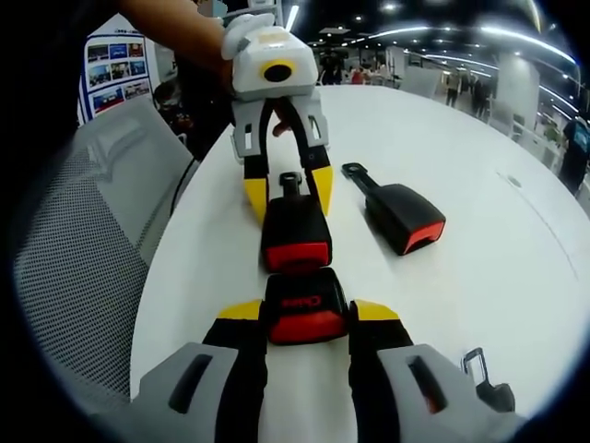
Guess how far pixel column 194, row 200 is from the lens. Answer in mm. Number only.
256

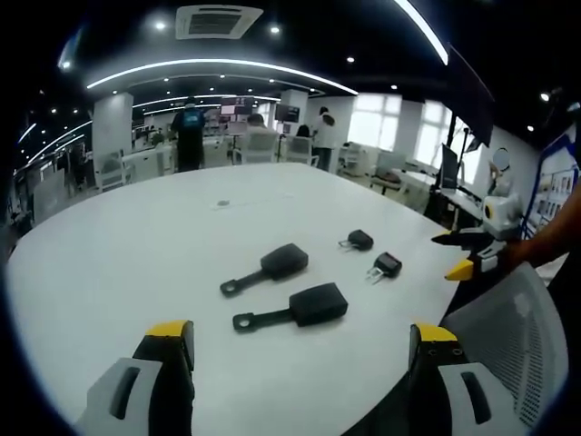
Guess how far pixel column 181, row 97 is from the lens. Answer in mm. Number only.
4087

